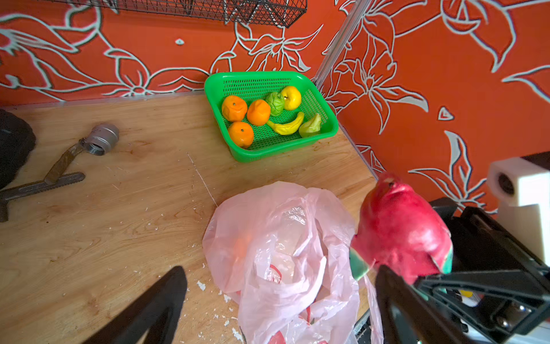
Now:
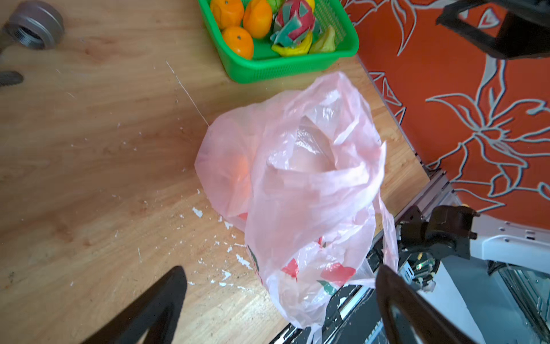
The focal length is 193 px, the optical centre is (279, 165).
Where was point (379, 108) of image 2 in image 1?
[367, 179]
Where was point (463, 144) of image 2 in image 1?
hidden
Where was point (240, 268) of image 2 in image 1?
[235, 342]
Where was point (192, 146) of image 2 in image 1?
[202, 224]
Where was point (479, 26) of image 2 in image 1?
[439, 118]
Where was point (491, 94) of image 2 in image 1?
[461, 171]
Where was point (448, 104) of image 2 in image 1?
[427, 176]
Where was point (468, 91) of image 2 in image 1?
[442, 167]
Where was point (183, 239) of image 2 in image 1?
[187, 312]
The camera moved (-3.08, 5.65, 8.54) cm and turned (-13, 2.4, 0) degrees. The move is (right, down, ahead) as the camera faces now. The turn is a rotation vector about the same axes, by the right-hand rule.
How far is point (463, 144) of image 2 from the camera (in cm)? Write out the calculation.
Match in image 1: hidden, so can't triangulate
Estimated depth ≈ 57.5 cm
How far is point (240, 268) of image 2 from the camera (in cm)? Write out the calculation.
Match in image 1: (235, 342)
Lens distortion: small, but non-square pixels can throw off triangulation
Estimated depth ≈ 32.8 cm
